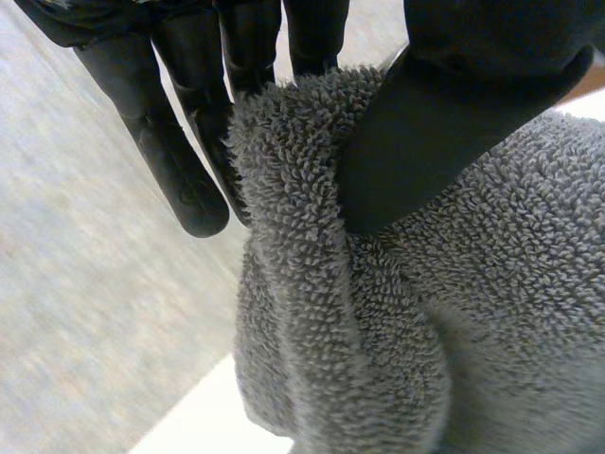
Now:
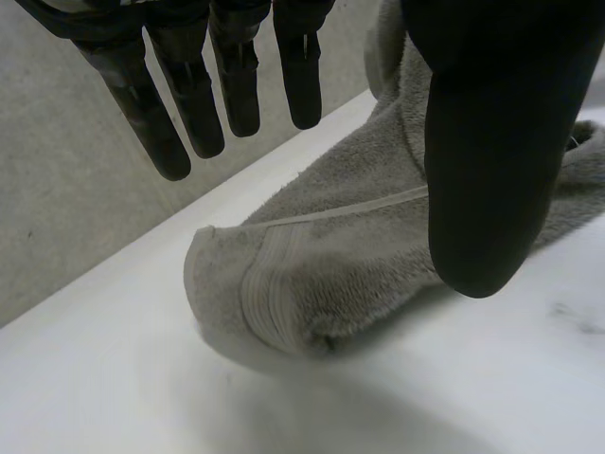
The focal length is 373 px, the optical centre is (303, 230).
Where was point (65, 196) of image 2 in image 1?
[172, 323]
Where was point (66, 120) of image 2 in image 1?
[167, 255]
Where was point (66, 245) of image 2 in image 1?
[176, 368]
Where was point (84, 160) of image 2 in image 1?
[185, 287]
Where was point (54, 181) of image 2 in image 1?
[162, 311]
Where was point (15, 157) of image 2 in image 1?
[130, 296]
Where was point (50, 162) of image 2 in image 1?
[158, 294]
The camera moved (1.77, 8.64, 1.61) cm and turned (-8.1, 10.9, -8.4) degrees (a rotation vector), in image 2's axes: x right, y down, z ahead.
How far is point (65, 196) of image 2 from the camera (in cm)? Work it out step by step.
In image 1: (172, 323)
Lens distortion: small
With the camera's turn undone = (172, 323) rotated by (8.1, -10.9, 8.4) degrees = (80, 248)
Disparity in y = 248 - 196 = 52 px
Pixels from centre = 248 - 230 = 18 px
Depth = (focal length × move down - pixels from centre × move ahead) / disparity = (373 × 8.64 - 18 × 1.61) / 52 = (3222.72 - 28.98) / 52 = 3193.74 / 52 = 61.4 cm
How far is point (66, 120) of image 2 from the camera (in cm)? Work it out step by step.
In image 1: (167, 255)
Lens distortion: small
With the camera's turn undone = (167, 255) rotated by (8.1, -10.9, 8.4) degrees = (80, 174)
Disparity in y = 174 - 120 = 54 px
Pixels from centre = 174 - 230 = -56 px
Depth = (focal length × move down - pixels from centre × move ahead) / disparity = (373 × 8.64 - (-56) × 1.61) / 54 = (3222.72 - (-90.16)) / 54 = 3312.88 / 54 = 61.3 cm
